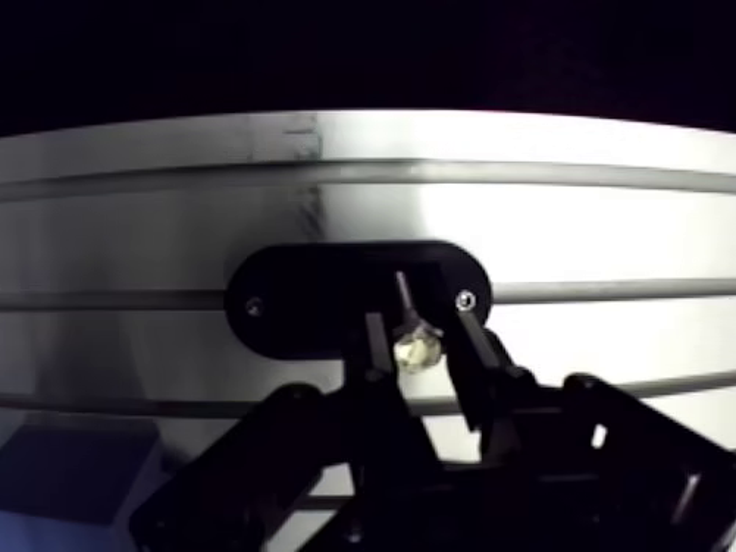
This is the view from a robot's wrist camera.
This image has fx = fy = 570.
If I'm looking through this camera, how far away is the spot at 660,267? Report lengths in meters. It's roughly 0.232 meters from the lens.
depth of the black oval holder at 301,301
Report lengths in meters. Its depth is about 0.215 meters.
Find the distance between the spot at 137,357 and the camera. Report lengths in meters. I'd say 0.226 meters.
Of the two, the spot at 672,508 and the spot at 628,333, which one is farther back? The spot at 628,333 is further.
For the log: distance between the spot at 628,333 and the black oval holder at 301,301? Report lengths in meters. roughly 0.148 meters
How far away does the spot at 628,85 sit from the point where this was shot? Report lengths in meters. I'd say 0.213 meters.
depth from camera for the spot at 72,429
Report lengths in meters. I'd estimate 0.231 meters.
